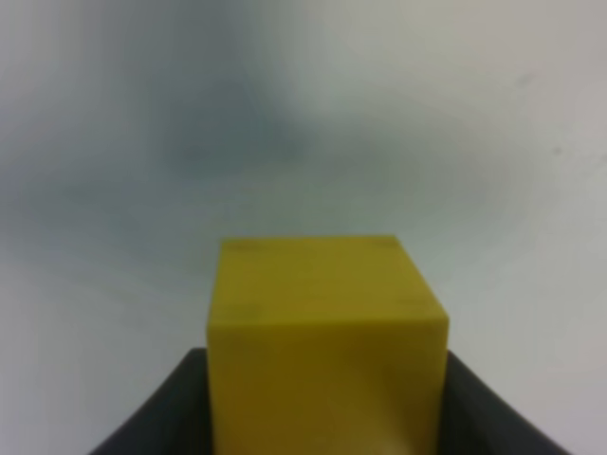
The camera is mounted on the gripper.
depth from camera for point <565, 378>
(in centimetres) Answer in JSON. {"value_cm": 20.5}
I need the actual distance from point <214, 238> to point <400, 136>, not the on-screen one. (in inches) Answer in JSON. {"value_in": 2.5}
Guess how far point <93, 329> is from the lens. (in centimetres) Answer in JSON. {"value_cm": 18.5}
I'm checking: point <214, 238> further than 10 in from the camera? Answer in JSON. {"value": false}
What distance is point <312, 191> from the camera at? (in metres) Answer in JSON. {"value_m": 0.174}
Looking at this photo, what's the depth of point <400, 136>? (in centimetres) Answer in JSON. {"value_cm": 17.0}
